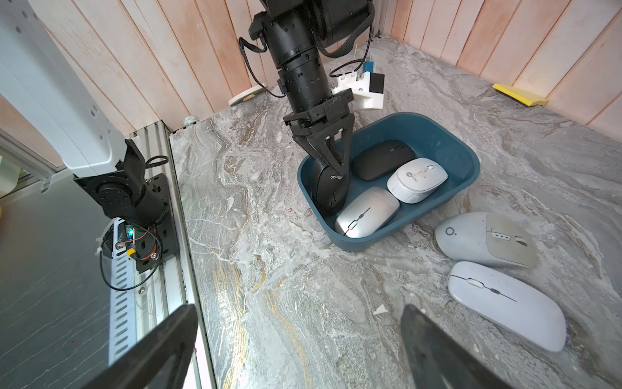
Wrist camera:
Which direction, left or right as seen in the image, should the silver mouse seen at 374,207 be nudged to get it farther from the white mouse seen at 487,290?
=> Left.
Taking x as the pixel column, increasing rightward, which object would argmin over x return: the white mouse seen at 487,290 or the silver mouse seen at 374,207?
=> The silver mouse.
